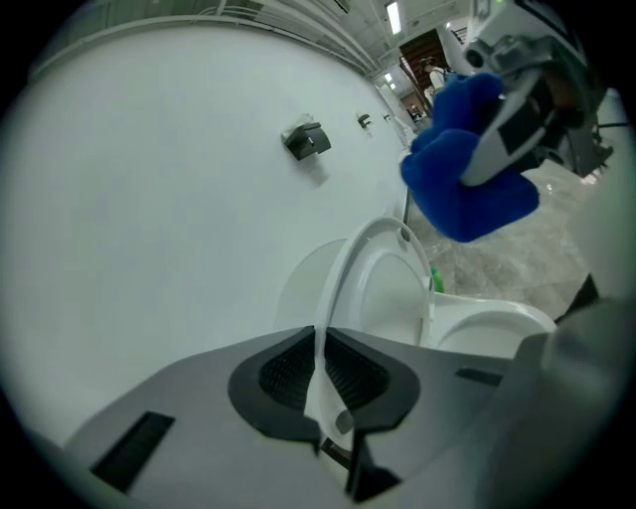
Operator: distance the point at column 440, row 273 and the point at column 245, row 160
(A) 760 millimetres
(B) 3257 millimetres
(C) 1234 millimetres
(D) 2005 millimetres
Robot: C
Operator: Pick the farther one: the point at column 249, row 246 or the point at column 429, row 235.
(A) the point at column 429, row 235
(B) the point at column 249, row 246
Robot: A
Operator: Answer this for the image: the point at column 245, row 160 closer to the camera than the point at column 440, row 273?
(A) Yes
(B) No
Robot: A
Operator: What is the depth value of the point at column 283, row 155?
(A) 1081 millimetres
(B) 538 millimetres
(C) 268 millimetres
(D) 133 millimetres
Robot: B
